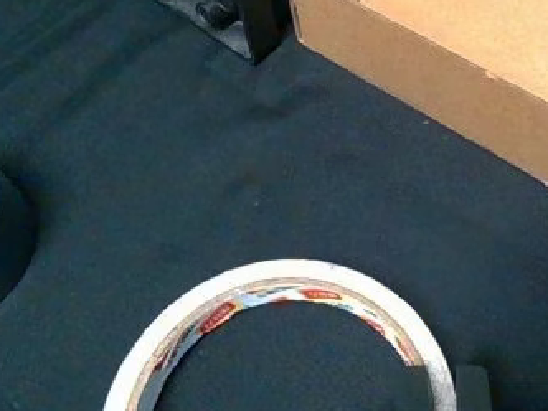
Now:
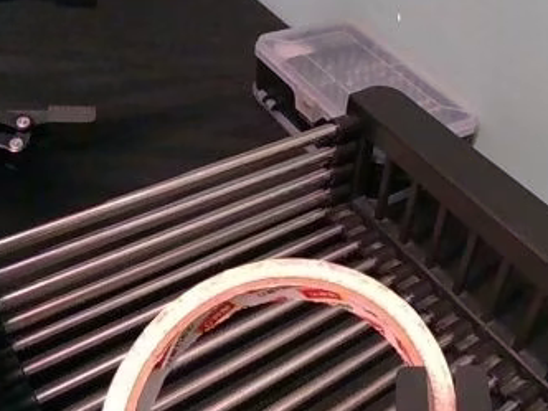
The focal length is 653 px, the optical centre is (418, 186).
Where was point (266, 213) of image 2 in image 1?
out of view
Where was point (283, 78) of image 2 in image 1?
out of view
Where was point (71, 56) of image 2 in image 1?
out of view
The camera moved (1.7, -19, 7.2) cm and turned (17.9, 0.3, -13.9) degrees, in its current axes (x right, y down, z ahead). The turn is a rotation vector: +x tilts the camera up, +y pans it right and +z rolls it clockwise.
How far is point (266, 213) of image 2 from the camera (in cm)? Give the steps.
In image 1: out of view, so can't triangulate
Depth ~ 37.0 cm
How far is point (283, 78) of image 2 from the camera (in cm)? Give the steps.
In image 1: out of view, so can't triangulate
Depth ~ 46.4 cm
